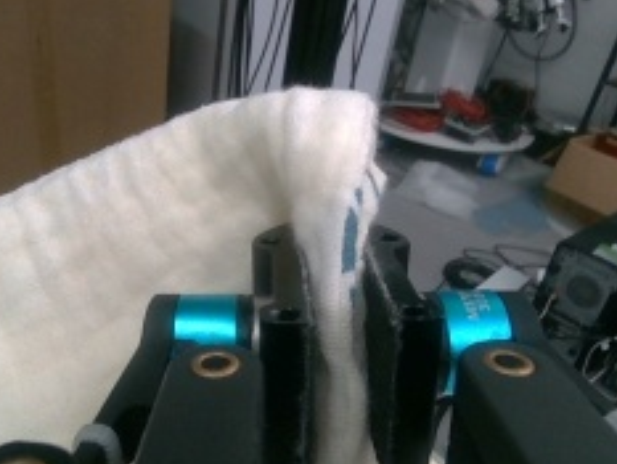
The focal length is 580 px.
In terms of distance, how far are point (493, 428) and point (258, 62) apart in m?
1.377

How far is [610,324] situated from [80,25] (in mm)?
1556

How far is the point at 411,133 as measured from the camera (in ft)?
8.801

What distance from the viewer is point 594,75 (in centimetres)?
289.3

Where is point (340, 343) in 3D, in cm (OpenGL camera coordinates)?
(0.5, -1.8, -9.2)

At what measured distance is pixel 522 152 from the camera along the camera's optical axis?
306.0 centimetres

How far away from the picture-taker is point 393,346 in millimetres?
81

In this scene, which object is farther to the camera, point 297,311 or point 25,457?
point 297,311

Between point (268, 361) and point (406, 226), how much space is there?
84.87 inches

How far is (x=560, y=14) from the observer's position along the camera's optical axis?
2.664m

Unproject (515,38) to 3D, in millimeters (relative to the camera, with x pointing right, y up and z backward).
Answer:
(1067, 1003, -3109)

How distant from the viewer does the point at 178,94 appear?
2255 mm

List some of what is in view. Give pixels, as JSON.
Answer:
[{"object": "towel", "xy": [9, 346]}]

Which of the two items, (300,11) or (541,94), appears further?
(541,94)

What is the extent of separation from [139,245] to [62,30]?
5.054 feet

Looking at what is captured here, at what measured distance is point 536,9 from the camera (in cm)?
264.1

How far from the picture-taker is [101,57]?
158.5cm
